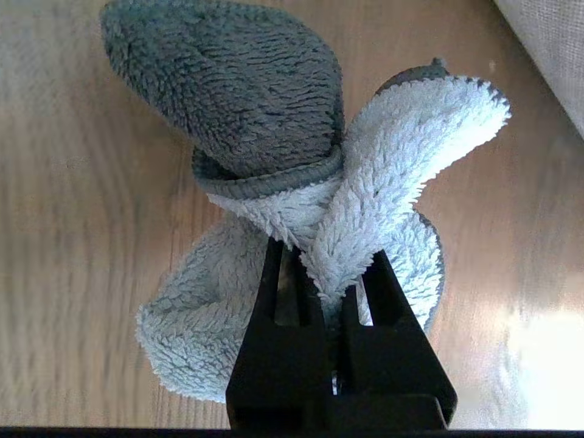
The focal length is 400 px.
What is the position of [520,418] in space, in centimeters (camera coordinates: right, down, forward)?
(27.3, 23.9, 46.9)

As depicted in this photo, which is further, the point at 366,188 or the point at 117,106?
the point at 117,106

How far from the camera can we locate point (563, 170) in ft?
1.372

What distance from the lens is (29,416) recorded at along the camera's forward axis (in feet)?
0.592

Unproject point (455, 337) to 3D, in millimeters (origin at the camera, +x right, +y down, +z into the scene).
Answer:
(153, 111, 370)

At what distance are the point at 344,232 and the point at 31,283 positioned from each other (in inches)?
5.99

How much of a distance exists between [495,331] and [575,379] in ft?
0.781

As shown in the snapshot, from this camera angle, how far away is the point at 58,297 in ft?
0.592

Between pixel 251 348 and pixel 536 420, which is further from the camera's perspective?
pixel 536 420

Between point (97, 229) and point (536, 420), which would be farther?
point (536, 420)

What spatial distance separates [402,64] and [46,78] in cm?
22.3

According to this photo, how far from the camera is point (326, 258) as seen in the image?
9.8 cm

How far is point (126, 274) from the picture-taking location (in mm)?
196

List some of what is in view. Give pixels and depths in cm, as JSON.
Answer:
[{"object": "wood plank floor", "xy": [17, 213], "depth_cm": 16.6}]

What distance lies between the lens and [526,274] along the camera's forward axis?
0.421 m

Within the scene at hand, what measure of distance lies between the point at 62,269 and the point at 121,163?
5.6cm

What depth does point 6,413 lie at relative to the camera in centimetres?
17.5

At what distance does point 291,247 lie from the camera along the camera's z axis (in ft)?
0.360
